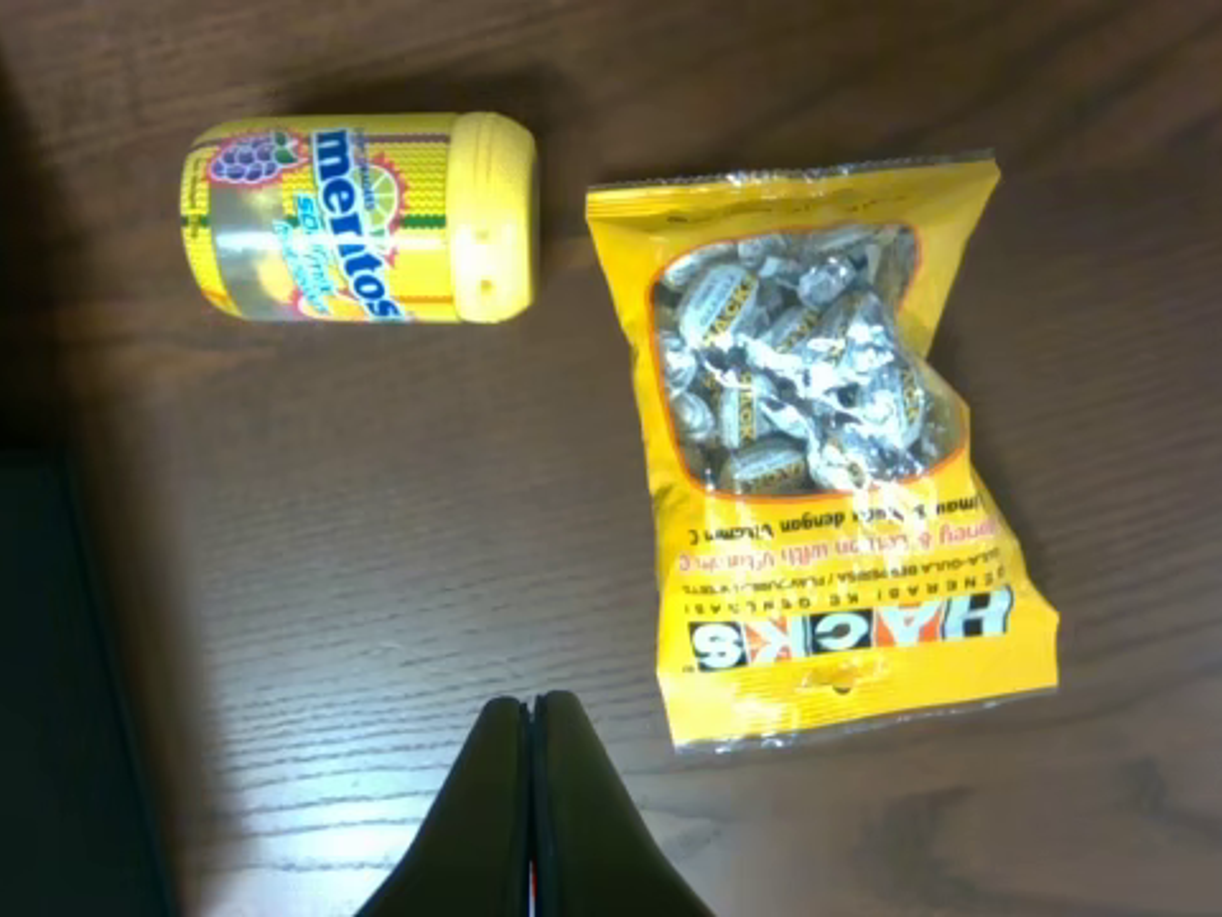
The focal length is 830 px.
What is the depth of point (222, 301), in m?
0.232
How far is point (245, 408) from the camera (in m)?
0.275
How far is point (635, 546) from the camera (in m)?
0.265
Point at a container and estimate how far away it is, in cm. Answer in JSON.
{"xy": [360, 215], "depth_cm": 21.1}
